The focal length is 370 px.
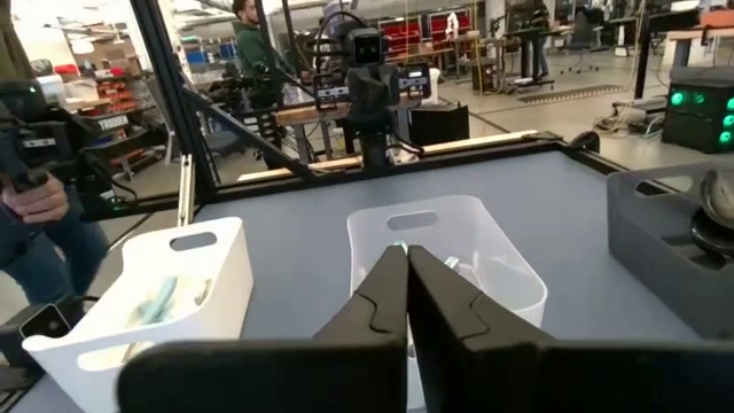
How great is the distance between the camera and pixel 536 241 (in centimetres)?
45.1

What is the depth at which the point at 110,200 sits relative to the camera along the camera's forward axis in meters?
0.764

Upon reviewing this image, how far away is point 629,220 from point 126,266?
0.526 metres

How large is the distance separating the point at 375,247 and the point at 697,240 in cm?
33.0

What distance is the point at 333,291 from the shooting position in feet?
1.383

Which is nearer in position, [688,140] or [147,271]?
[147,271]

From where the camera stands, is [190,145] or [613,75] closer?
[190,145]

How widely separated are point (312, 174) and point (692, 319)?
61.4cm

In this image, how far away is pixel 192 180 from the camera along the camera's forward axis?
27.46 inches

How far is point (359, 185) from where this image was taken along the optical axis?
73.9cm

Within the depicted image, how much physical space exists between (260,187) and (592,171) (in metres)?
0.610

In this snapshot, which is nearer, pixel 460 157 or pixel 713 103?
pixel 460 157

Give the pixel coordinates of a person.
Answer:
[34, 218]

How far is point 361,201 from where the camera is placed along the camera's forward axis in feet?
2.160

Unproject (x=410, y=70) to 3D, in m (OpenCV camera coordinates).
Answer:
(0.072, -0.222, 0.603)

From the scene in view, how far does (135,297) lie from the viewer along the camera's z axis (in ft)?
1.364

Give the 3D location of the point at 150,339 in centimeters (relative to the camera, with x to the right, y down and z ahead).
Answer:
(-15.4, 9.4, 26.7)

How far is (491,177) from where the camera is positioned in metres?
0.664
